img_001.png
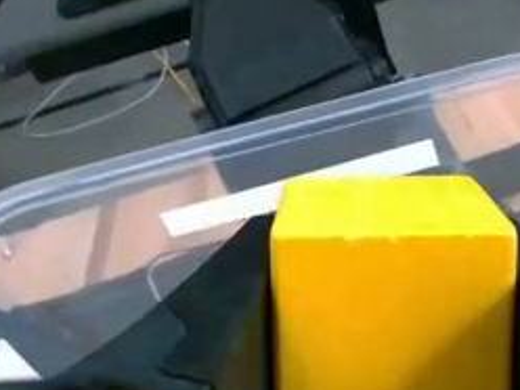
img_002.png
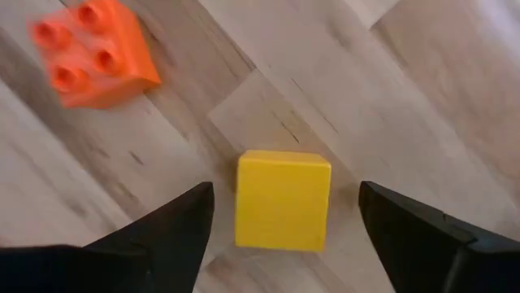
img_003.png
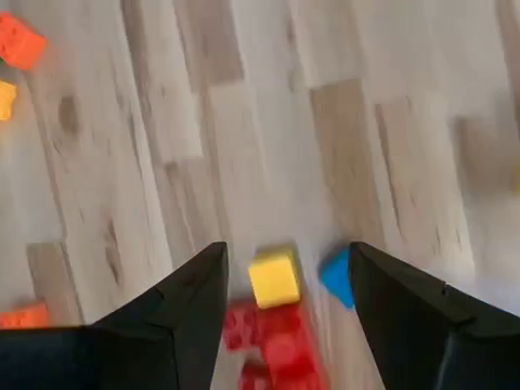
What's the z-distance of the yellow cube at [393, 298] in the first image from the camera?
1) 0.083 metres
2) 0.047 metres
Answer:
1
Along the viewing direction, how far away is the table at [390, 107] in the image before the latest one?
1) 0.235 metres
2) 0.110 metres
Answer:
2
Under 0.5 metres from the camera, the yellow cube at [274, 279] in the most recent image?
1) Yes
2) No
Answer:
1
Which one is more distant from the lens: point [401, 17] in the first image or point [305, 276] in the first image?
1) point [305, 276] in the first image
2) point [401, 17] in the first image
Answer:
2
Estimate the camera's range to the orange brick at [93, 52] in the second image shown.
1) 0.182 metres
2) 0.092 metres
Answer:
2
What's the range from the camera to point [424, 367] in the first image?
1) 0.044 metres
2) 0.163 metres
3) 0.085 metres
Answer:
3
